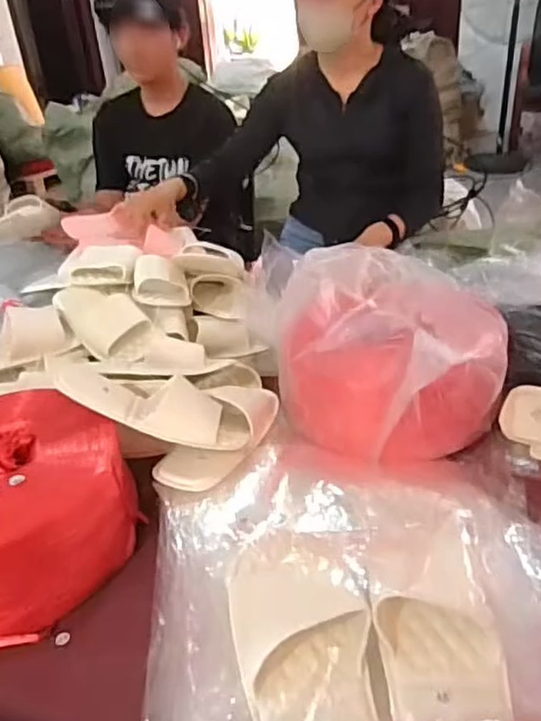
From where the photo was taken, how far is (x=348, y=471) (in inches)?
29.75

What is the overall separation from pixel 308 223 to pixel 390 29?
48.1 cm

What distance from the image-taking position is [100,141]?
6.280ft

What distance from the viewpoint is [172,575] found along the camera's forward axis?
1.979 ft

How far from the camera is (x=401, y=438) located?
754 millimetres

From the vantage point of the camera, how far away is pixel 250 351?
1082 millimetres

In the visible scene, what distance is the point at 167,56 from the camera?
1795 mm

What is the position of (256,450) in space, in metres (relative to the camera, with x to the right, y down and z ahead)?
(-0.017, 0.114, 0.804)

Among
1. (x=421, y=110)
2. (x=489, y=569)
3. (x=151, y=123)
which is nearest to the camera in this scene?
(x=489, y=569)

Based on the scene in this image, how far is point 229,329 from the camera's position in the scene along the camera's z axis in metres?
1.046

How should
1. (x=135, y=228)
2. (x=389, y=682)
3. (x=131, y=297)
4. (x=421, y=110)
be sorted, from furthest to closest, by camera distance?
(x=421, y=110) > (x=135, y=228) > (x=131, y=297) > (x=389, y=682)

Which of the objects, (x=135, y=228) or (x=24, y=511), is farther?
(x=135, y=228)

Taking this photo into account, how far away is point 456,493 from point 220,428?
11.29 inches

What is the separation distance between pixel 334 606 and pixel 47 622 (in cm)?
29.8

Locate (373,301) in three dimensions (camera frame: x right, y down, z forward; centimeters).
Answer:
(14.4, -8.3, 88.6)

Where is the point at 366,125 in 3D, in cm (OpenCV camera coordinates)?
(22.6, -55.3, 149.8)

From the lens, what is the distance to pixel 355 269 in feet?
2.997

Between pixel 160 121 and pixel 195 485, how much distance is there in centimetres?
148.8

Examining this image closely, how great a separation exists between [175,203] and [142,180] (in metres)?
0.606

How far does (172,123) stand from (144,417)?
1.436 metres

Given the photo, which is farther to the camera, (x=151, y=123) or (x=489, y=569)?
(x=151, y=123)

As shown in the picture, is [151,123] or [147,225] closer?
[147,225]

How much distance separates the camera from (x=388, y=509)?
67.1 centimetres
